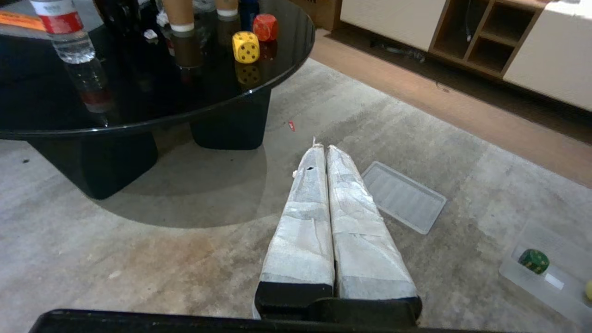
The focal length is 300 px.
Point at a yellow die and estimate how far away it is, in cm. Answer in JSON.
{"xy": [245, 42], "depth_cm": 62.0}
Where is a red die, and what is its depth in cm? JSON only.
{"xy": [266, 22], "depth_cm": 71.0}
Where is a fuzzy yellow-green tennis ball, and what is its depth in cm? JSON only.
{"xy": [588, 285], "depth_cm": 75.9}
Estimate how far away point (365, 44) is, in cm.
184.2
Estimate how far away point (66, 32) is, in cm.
57.5
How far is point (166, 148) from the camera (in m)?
1.087
